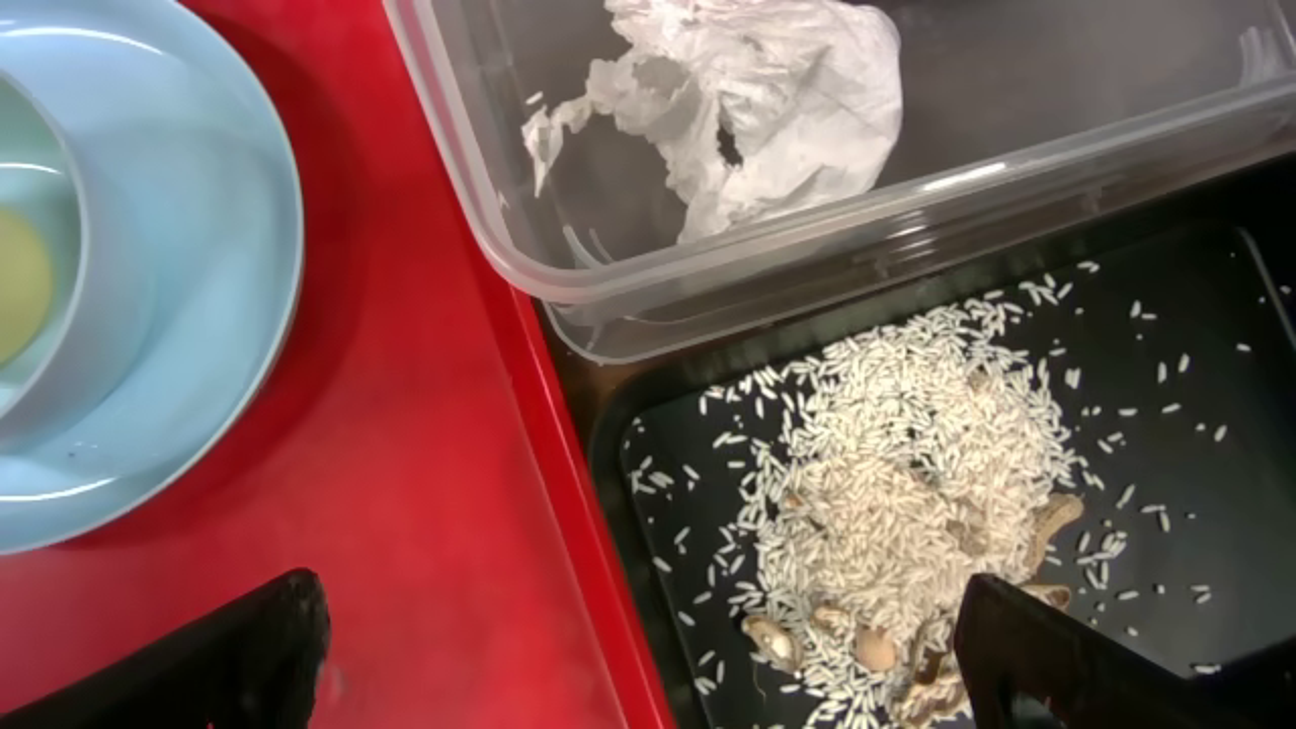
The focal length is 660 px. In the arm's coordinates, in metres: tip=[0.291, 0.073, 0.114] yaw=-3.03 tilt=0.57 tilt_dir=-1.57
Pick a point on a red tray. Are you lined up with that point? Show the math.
Red tray: pixel (406, 505)
Spot straight below the gripper: (616, 521)
Gap right in the picture ≈ -0.068 m
Gap up in the picture ≈ 0.004 m
Picture right, in the arm's axes = (cos(yaw), sin(yaw)) = (cos(-3.03), sin(-3.03)) = (-0.994, -0.111)
Picture up, in the arm's axes = (-sin(yaw), cos(yaw)) = (0.111, -0.994)
Move = gap right * picture right + gap up * picture up = -0.068 * (-0.994, -0.111) + 0.004 * (0.111, -0.994) = (0.068, 0.004) m
New position = tip + move = (0.291, 0.073) + (0.068, 0.004) = (0.359, 0.077) m
Distance to move = sqrt(0.068^2 + 0.004^2) = 0.068 m
Lined up (within 0.02 m)? 0.068 >= 0.02, so no
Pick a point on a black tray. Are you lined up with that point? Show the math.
Black tray: pixel (1195, 406)
Spot straight below the gripper: (616, 521)
Gap right in the picture ≈ 0.205 m
Gap up in the picture ≈ 0.039 m
Picture right, in the arm's axes = (cos(yaw), sin(yaw)) = (cos(-3.03), sin(-3.03)) = (-0.994, -0.111)
Picture up, in the arm's axes = (-sin(yaw), cos(yaw)) = (0.111, -0.994)
Move = gap right * picture right + gap up * picture up = 0.205 * (-0.994, -0.111) + 0.039 * (0.111, -0.994) = (-0.199, -0.062) m
New position = tip + move = (0.291, 0.073) + (-0.199, -0.062) = (0.092, 0.011) m
Distance to move = sqrt((-0.199)^2 + (-0.062)^2) = 0.208 m
Lined up (within 0.02 m)? 0.208 >= 0.02, so no
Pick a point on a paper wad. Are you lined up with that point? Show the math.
Paper wad: pixel (732, 112)
Spot straight below the gripper: (616, 521)
Gap right in the picture ≈ 0.029 m
Gap up in the picture ≈ 0.114 m
Picture right, in the arm's axes = (cos(yaw), sin(yaw)) = (cos(-3.03), sin(-3.03)) = (-0.994, -0.111)
Picture up, in the arm's axes = (-sin(yaw), cos(yaw)) = (0.111, -0.994)
Move = gap right * picture right + gap up * picture up = 0.029 * (-0.994, -0.111) + 0.114 * (0.111, -0.994) = (-0.016, -0.117) m
New position = tip + move = (0.291, 0.073) + (-0.016, -0.117) = (0.275, -0.044) m
Distance to move = sqrt((-0.016)^2 + (-0.117)^2) = 0.118 m
Lined up (within 0.02 m)? 0.118 >= 0.02, so no
